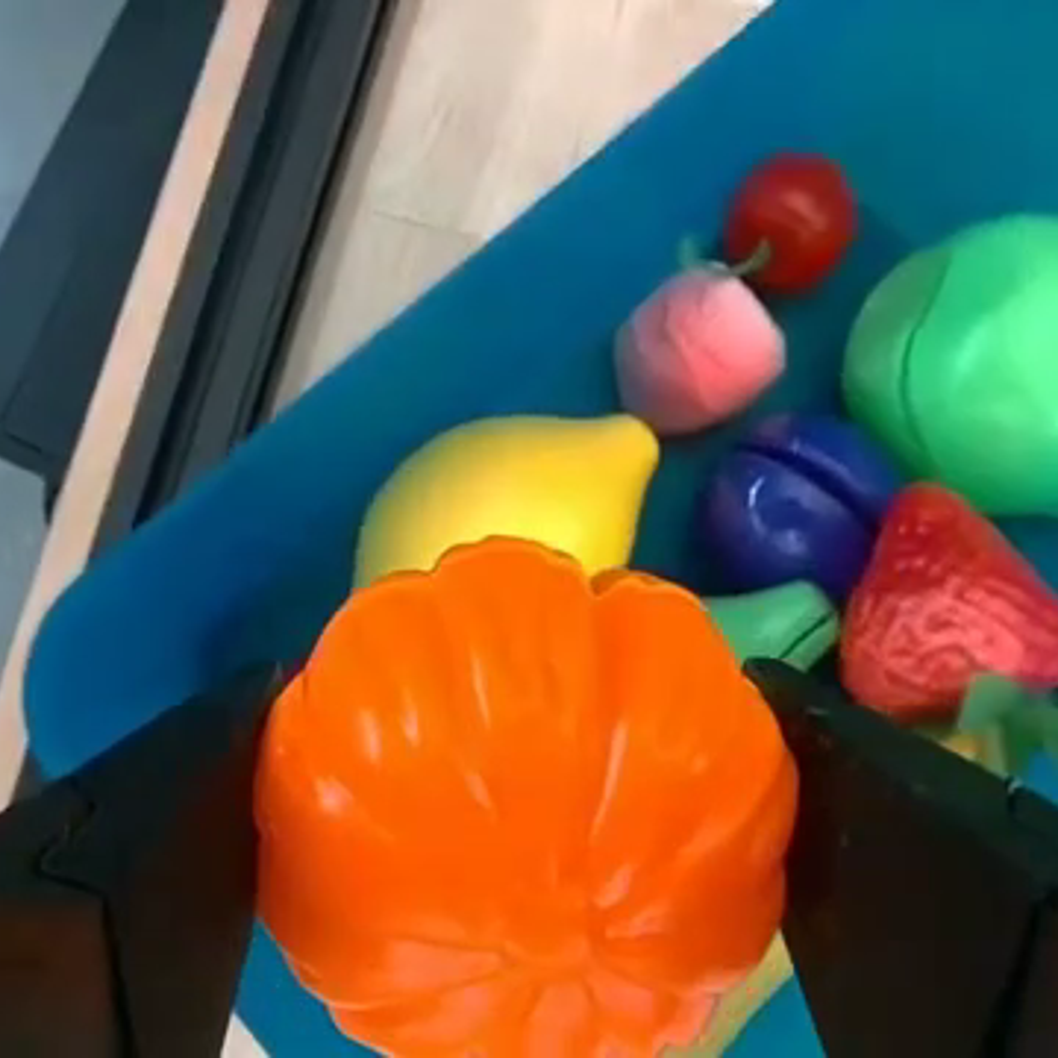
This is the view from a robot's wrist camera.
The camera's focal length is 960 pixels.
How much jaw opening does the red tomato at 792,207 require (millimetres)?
23 mm
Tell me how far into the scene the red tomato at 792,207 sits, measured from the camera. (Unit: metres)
0.173 m
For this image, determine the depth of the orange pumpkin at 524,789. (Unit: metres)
0.074 m
